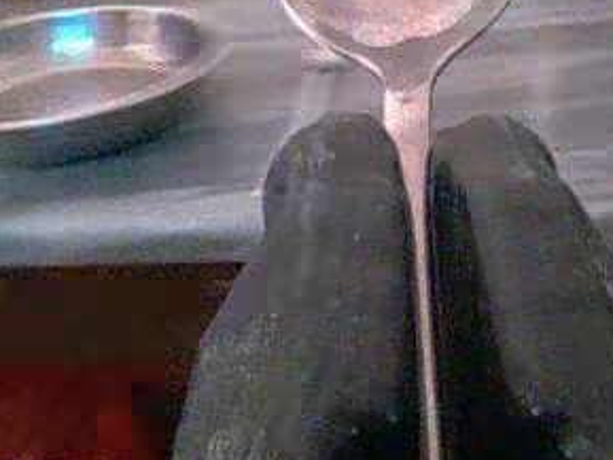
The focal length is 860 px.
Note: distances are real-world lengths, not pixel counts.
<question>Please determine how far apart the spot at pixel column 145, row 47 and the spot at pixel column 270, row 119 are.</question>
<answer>4 inches</answer>
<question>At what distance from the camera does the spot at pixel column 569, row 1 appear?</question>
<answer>19 inches</answer>
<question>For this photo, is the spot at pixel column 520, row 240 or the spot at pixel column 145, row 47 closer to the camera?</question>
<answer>The spot at pixel column 520, row 240</answer>
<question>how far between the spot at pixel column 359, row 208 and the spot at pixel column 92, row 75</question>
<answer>15 inches</answer>
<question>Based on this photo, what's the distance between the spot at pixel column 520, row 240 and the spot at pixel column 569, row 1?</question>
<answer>18 inches</answer>
